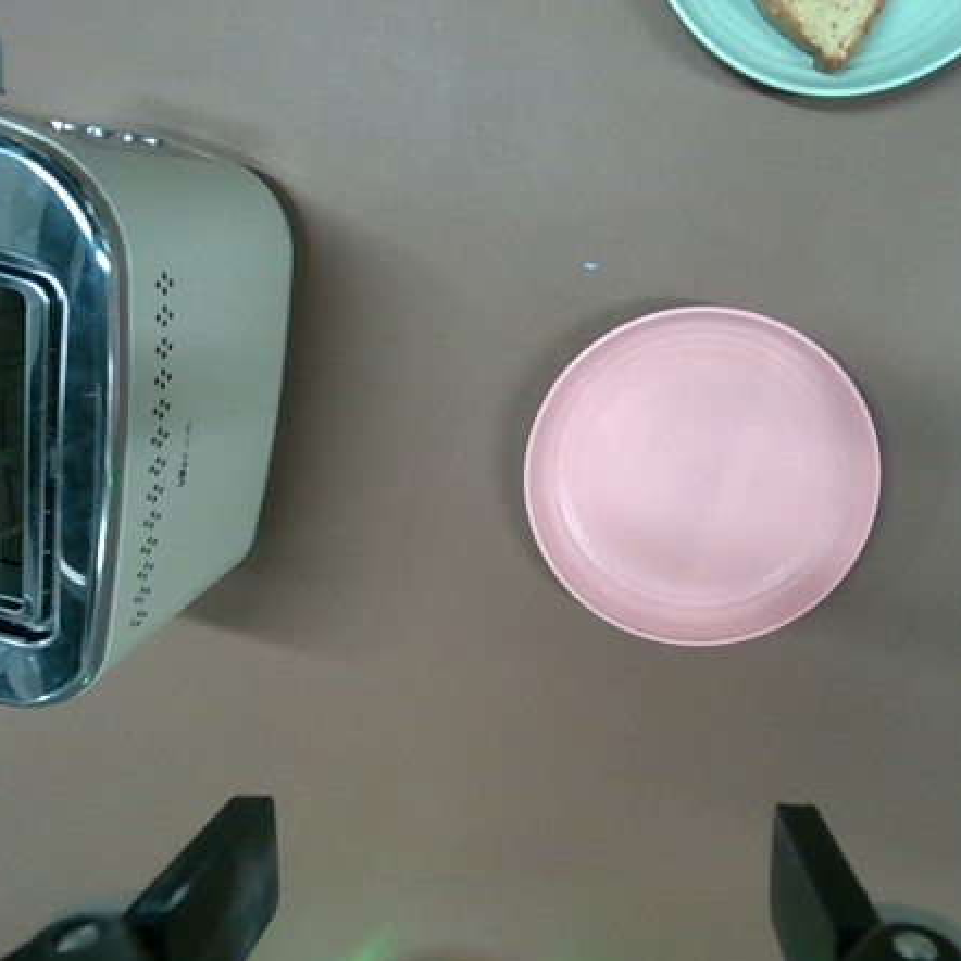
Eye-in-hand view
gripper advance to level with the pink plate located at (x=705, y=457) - 334mm
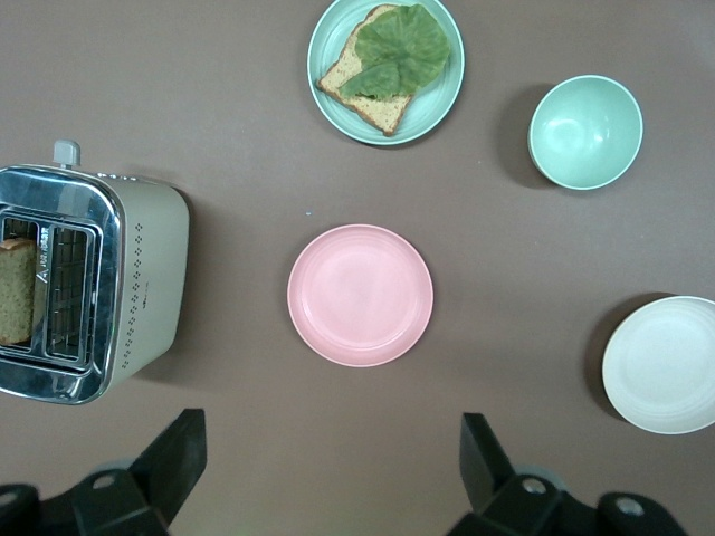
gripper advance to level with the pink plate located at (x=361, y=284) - 448mm
